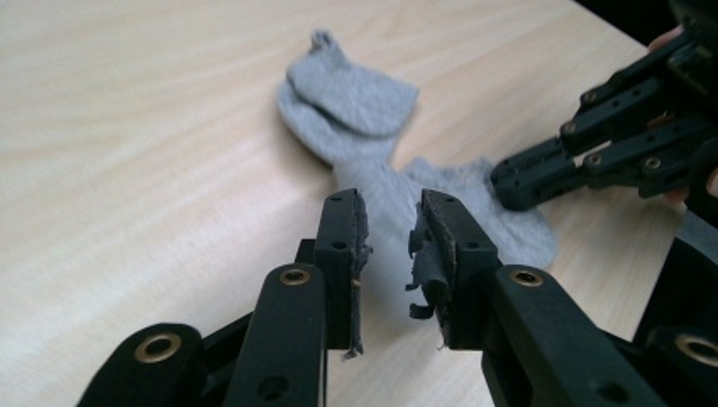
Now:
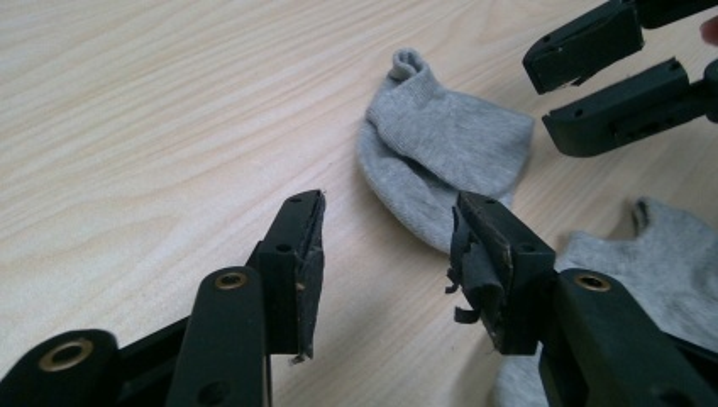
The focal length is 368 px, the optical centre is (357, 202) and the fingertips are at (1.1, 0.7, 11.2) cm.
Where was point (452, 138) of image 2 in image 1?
[353, 96]
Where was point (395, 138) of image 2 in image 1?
[307, 92]
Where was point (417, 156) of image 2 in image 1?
[323, 105]
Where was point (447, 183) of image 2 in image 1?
[344, 124]
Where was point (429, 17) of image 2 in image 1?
[348, 13]
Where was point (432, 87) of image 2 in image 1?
[340, 58]
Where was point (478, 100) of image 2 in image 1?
[376, 72]
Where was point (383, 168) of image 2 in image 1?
[296, 112]
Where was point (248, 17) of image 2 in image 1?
out of view
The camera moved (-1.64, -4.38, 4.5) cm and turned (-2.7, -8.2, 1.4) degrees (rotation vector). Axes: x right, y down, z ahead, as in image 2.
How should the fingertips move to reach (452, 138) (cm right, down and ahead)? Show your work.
In image 1: (353, 96)
Lens distortion: small
With the camera's turn undone = (353, 96) rotated by (2.7, 8.2, -1.4) degrees = (403, 75)
Shift in y = 75 - 138 = -63 px
Pixels from centre = 75 - 202 = -127 px
Depth = (focal length × move down - pixels from centre × move ahead) / shift = (368 × (-4.38) - (-127) × 4.5) / (-63) = (-1611.84 - (-571.5)) / (-63) = -1040.34 / (-63) = 16.5 cm
Right of the camera = (x - centre x) × depth / focal length = (452 - 357) × 16.5 / 368 = 4.3 cm
Down from the camera = (y - centre y) × depth / focal length = (138 - 202) × 16.5 / 368 = -2.9 cm
Offset = (right, down, depth) - fingertips = (4.3, -2.9, 16.5) - (1.1, 0.7, 11.2) = (3.2, -3.6, 5.3) cm
Between the fingers? no
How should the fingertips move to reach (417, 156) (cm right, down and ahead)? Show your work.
In image 1: (323, 105)
Lens distortion: small
With the camera's turn undone = (323, 105) rotated by (2.7, 8.2, -1.4) degrees = (373, 87)
Shift in y = 87 - 156 = -69 px
Pixels from centre = 87 - 202 = -115 px
Depth = (focal length × move down - pixels from centre × move ahead) / shift = (368 × (-4.38) - (-115) × 4.5) / (-69) = (-1611.84 - (-517.5)) / (-69) = -1094.34 / (-69) = 15.9 cm
Right of the camera = (x - centre x) × depth / focal length = (417 - 357) × 15.9 / 368 = 2.6 cm
Down from the camera = (y - centre y) × depth / focal length = (156 - 202) × 15.9 / 368 = -2.0 cm
Offset = (right, down, depth) - fingertips = (2.6, -2.0, 15.9) - (1.1, 0.7, 11.2) = (1.5, -2.7, 4.7) cm
Between the fingers? no
